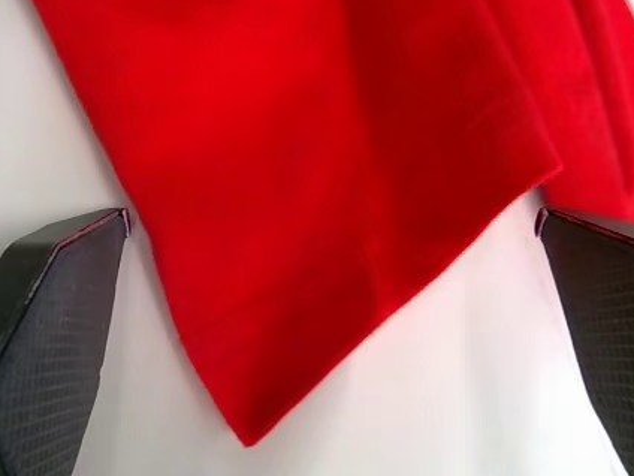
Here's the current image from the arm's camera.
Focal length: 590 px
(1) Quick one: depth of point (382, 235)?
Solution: 12cm
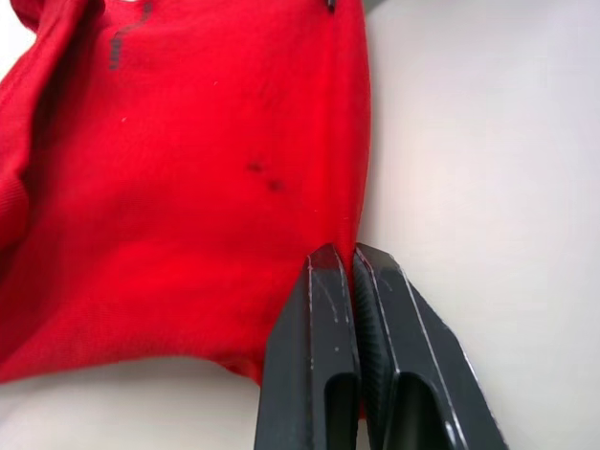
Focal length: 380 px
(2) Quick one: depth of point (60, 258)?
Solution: 12cm
